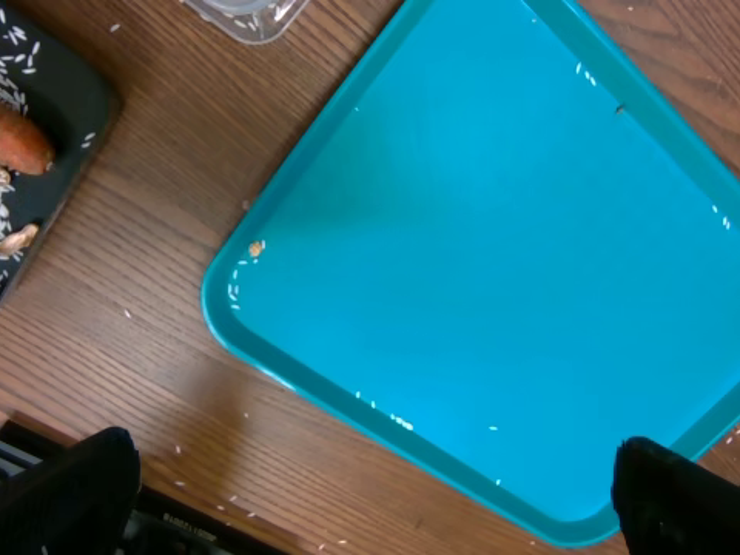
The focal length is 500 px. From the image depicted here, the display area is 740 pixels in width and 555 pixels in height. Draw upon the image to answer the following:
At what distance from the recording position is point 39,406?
0.354 metres

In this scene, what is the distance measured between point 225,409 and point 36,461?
135 millimetres

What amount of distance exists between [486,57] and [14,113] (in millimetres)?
269

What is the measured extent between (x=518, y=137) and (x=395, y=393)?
0.202 metres

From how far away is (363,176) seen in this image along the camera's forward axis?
0.321 meters

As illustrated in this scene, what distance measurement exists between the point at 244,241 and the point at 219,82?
96 mm

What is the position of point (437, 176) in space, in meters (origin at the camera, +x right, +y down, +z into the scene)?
(0.044, -0.066, 0.325)

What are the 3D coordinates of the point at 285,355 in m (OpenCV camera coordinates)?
(-0.060, 0.056, 0.358)

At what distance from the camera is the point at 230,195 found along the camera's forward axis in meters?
0.318

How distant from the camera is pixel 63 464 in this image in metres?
0.076

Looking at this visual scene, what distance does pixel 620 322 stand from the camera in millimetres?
378

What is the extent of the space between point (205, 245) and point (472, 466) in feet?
0.897

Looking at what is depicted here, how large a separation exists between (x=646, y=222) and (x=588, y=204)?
1.93 inches

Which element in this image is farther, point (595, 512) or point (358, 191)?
point (595, 512)

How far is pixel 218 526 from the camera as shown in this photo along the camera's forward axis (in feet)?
1.325

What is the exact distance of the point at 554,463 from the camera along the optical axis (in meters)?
0.419

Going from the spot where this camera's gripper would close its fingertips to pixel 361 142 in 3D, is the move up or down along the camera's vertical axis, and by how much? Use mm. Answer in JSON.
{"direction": "up", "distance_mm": 118}

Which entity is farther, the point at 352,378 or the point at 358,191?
the point at 352,378

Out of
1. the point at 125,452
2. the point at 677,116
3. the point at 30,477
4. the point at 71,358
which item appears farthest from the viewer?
the point at 71,358

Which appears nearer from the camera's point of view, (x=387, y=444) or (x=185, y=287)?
(x=185, y=287)

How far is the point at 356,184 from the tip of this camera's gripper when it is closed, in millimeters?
245

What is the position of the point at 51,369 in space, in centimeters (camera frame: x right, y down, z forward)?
(-21.9, 6.3, 34.5)

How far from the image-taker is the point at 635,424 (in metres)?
0.413

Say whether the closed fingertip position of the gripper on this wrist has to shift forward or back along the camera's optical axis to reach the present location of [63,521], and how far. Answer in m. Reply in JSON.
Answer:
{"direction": "back", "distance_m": 0.021}

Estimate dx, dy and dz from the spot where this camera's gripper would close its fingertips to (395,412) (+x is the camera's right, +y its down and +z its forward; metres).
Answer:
(0.019, 0.070, 0.289)

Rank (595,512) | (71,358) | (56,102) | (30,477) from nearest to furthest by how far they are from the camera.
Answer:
(30,477)
(56,102)
(71,358)
(595,512)

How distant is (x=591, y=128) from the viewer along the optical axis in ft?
1.067
